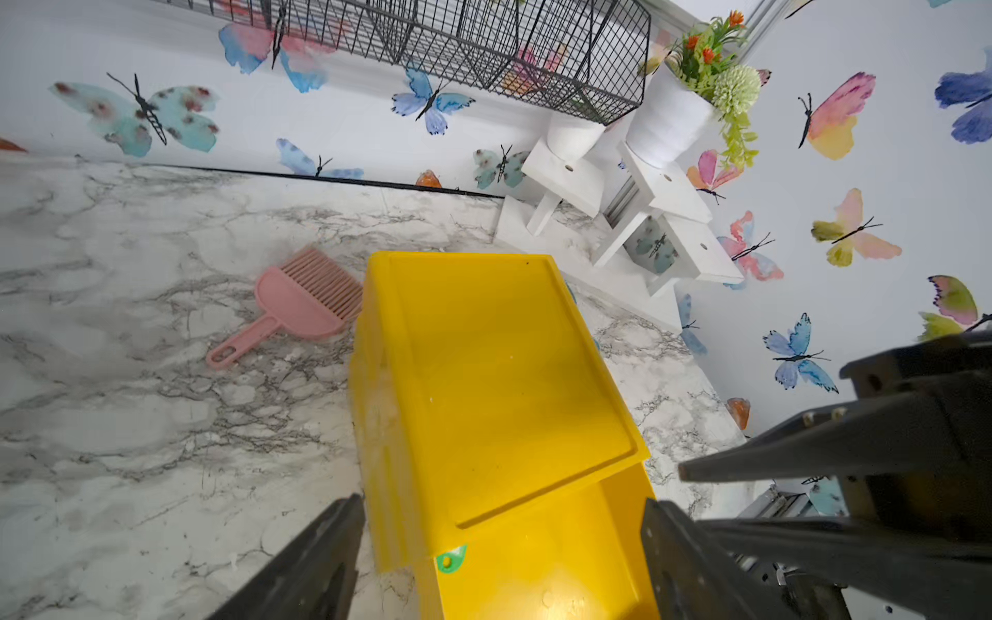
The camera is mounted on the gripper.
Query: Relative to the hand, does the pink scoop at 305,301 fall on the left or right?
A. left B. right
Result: A
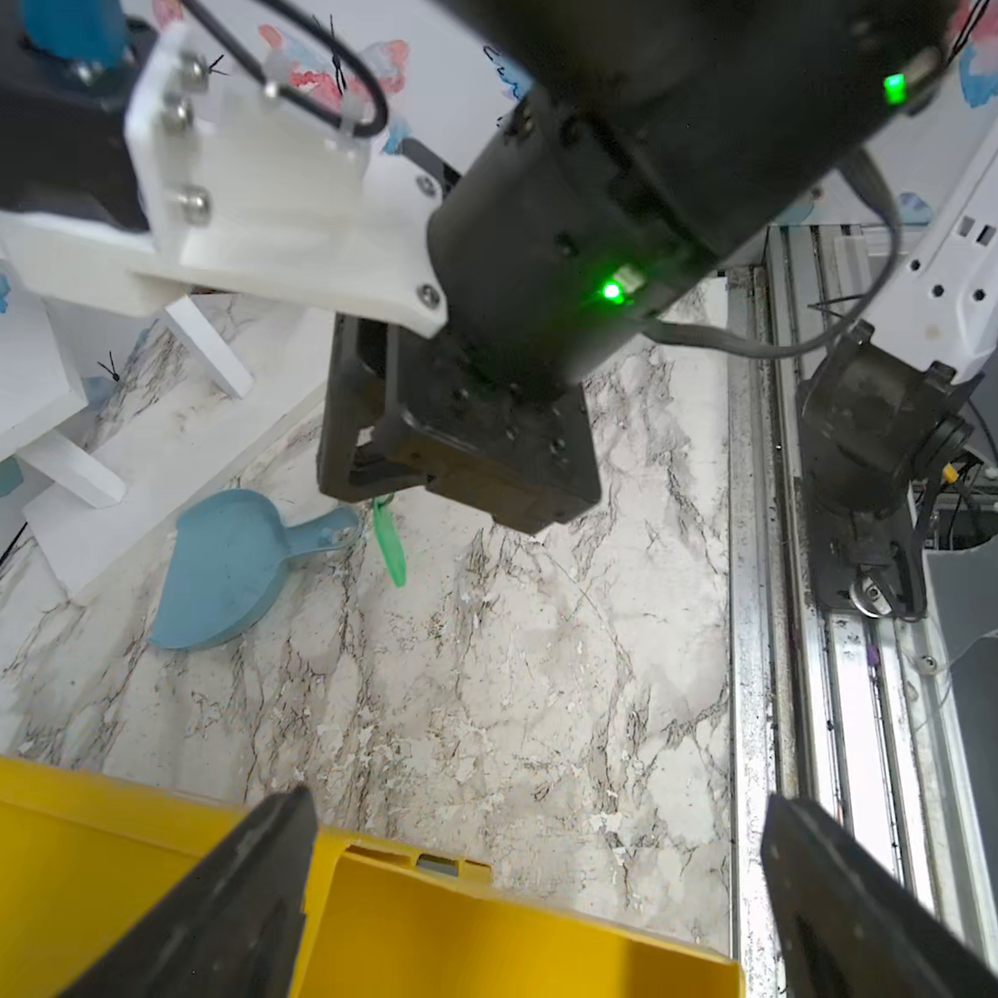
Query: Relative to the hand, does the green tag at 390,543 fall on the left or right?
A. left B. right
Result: A
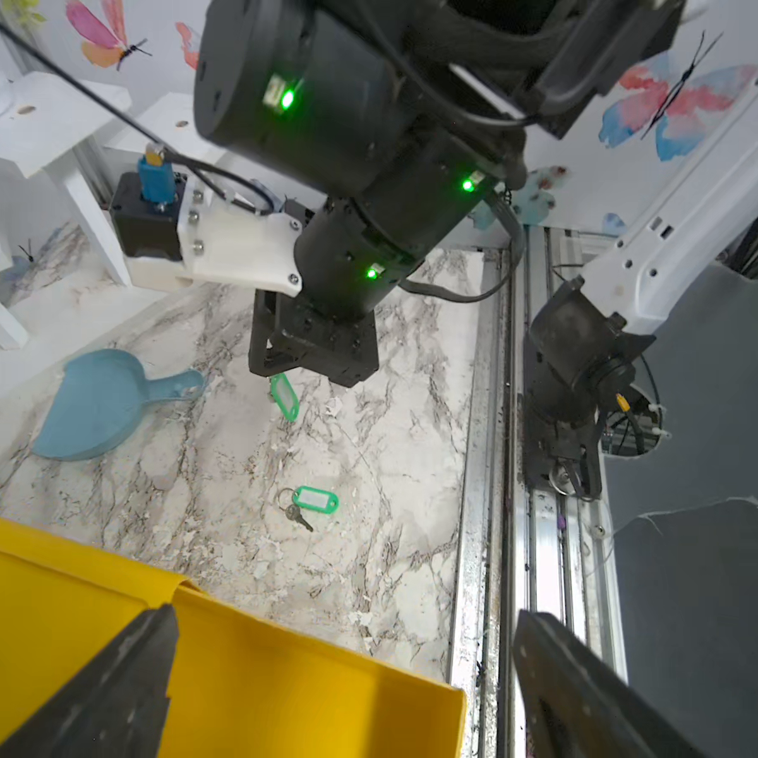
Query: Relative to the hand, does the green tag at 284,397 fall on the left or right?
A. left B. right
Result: A
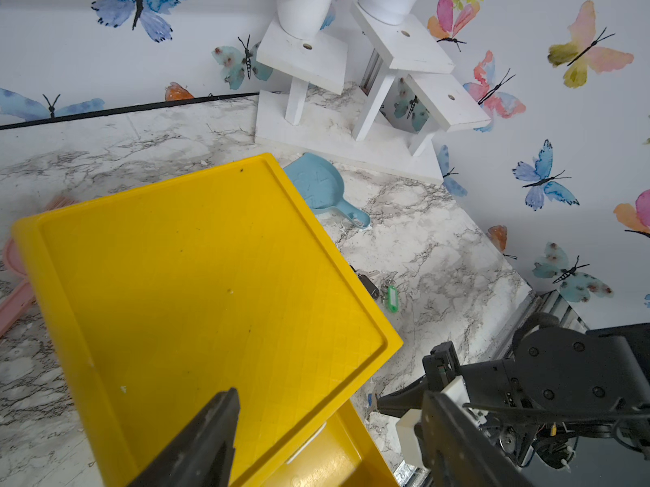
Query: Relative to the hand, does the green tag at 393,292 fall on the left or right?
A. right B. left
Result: A
